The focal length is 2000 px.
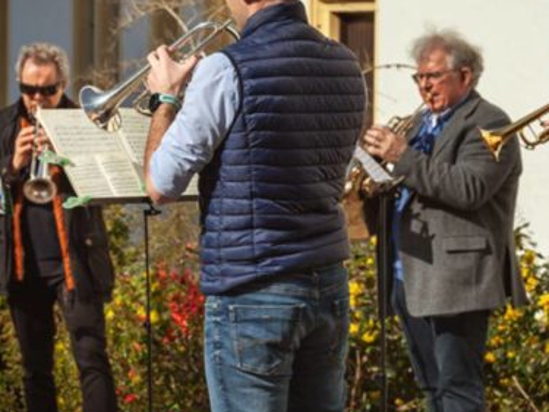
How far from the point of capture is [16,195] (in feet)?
26.6

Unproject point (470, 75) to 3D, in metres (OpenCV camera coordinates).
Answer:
(0.72, -0.48, 7.35)

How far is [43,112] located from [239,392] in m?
2.07

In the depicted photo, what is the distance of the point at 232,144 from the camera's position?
17.2ft

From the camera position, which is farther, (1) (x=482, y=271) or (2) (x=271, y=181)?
(1) (x=482, y=271)

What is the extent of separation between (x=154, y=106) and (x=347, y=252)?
67cm

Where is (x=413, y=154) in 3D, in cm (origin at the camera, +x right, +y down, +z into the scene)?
(50, -18, 716)

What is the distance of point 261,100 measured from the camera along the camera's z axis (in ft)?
17.2

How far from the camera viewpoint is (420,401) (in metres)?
8.86

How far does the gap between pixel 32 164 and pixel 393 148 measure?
158cm

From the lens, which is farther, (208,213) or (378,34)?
(378,34)

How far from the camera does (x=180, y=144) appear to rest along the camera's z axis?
520cm

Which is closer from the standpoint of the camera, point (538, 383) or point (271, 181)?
point (271, 181)

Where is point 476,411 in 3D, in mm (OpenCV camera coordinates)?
(729, 740, 7210)

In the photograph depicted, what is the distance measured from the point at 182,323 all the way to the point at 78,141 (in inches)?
97.8

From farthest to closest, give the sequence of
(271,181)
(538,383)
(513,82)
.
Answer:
1. (513,82)
2. (538,383)
3. (271,181)

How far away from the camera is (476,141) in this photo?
23.6 feet

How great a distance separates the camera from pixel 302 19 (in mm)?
5415

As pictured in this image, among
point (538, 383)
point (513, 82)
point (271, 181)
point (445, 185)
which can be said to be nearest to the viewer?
point (271, 181)

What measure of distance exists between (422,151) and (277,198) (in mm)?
2167

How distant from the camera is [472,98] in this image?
7332 mm

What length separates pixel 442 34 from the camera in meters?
7.37

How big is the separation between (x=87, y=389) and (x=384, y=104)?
600cm
